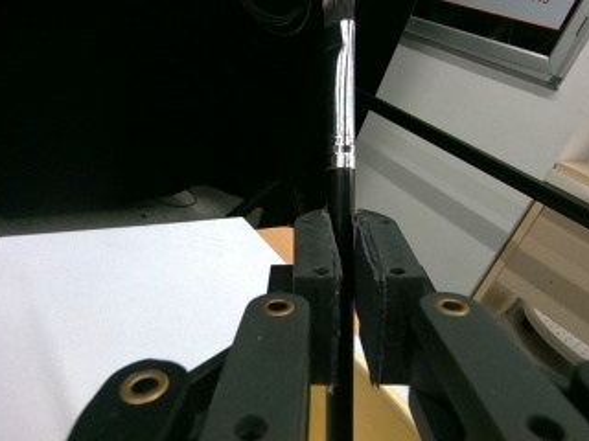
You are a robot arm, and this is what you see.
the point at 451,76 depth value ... 130.3 cm
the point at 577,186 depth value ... 108.7 cm
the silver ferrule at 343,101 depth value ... 9.8 cm
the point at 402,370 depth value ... 7.8 cm
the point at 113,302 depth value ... 32.6 cm
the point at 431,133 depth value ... 109.2 cm
